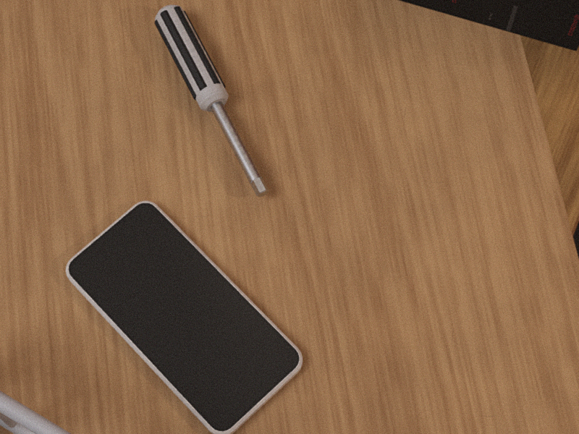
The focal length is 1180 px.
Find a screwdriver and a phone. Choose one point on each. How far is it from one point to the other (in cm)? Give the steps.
Screwdriver: pixel (204, 82), depth ≈ 76.2 cm
Phone: pixel (184, 317), depth ≈ 71.6 cm
Offset across the image ≈ 14.8 cm
Depth offset = 76.2 − 71.6 = 4.6 cm
Distance = √(offset across the image² + depth offset²) = √(14.8² + 4.6²) = 15.5 cm
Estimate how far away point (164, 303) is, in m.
0.720
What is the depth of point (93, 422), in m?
0.701
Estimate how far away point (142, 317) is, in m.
0.716
